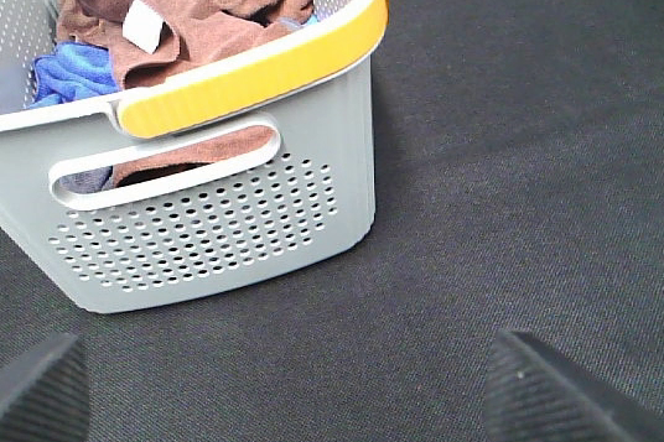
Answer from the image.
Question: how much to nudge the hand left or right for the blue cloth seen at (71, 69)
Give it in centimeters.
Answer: 16.5 cm to the left.

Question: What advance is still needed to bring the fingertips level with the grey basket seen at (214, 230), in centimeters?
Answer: About 24.5 cm.

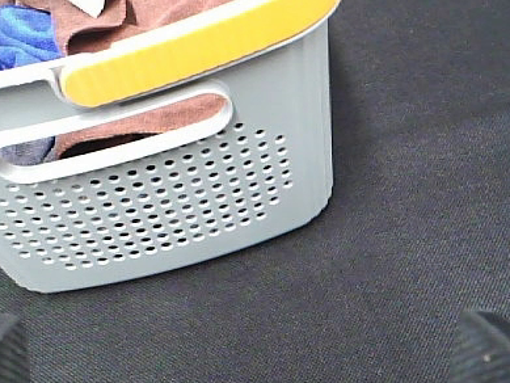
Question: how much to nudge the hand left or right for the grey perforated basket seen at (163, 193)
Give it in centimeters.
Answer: 3.9 cm to the left.

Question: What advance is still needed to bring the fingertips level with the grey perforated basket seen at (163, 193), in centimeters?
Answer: About 24.1 cm.

